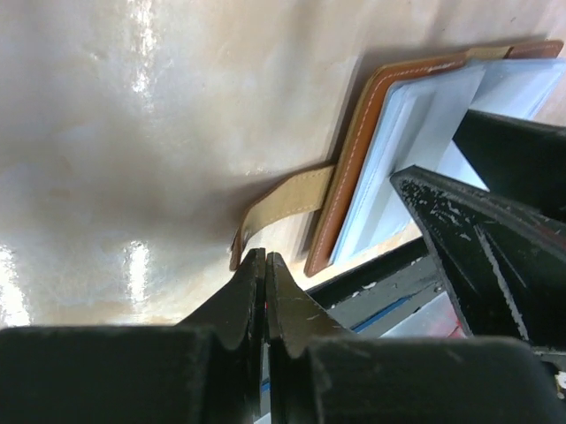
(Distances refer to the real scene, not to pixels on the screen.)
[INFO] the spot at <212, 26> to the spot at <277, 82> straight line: 3 cm
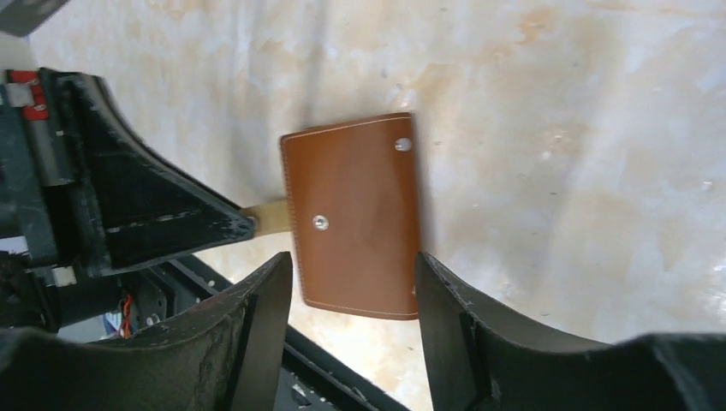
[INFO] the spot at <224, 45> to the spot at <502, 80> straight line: 19 cm
